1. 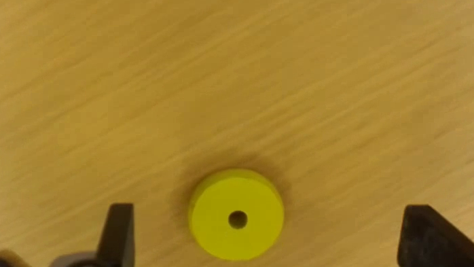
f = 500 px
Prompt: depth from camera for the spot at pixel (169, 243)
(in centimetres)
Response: 19.9 centimetres

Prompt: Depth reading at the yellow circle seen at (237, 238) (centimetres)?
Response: 18.9 centimetres

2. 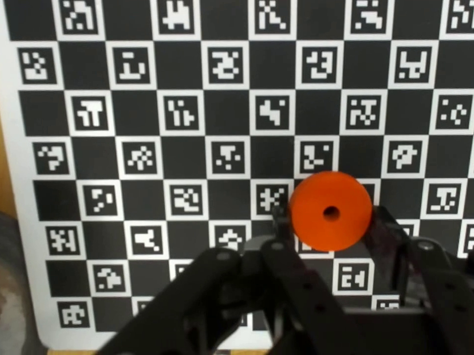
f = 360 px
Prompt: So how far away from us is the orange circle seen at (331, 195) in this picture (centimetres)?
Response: 15.4 centimetres

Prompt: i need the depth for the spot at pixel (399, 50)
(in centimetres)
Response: 14.7 centimetres

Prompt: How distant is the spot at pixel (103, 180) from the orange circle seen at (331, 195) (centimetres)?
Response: 10.2 centimetres

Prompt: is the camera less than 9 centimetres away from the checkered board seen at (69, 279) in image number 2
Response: No

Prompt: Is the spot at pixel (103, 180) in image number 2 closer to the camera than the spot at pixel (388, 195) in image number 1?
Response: Yes

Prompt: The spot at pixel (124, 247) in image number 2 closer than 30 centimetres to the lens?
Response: Yes

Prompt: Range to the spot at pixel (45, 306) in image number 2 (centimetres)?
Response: 18.7 centimetres

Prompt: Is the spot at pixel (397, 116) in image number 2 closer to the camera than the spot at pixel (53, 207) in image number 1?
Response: Yes

